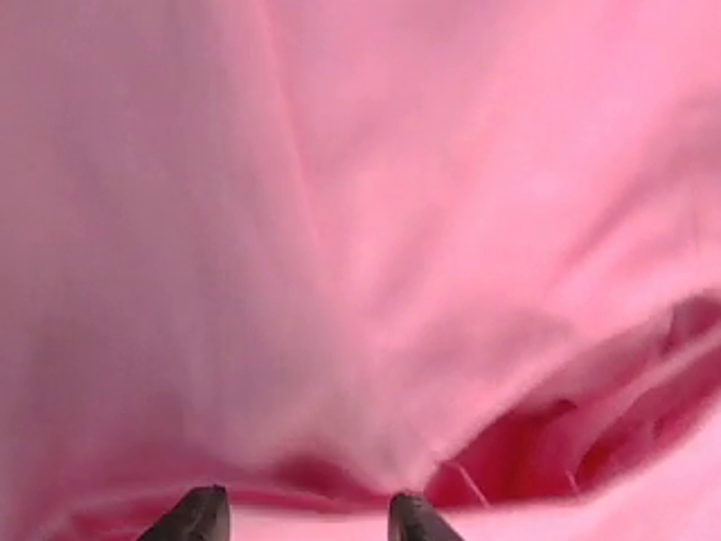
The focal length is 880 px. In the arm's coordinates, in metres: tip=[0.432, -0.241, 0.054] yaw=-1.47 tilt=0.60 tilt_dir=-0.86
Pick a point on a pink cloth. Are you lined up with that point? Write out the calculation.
Pink cloth: pixel (318, 179)
Going straight down, the gripper lands at: (280, 479)
Error right in the picture ~ 0.012 m
Error up in the picture ~ 0.050 m
Picture right, in the arm's axes = (cos(yaw), sin(yaw)) = (cos(-1.47), sin(-1.47)) = (0.101, -0.995)
Picture up, in the arm's axes = (-sin(yaw), cos(yaw)) = (0.995, 0.101)
Move = error right * picture right + error up * picture up = 0.012 * (0.101, -0.995) + 0.050 * (0.995, 0.101) = (0.051, -0.007) m
New position = tip + move = (0.432, -0.241) + (0.051, -0.007) = (0.483, -0.248) m
Distance to move = sqrt(0.051**2 + (-0.007)**2) = 0.051 m
Lined up (within 0.02 m)? 0.051 >= 0.02, so no
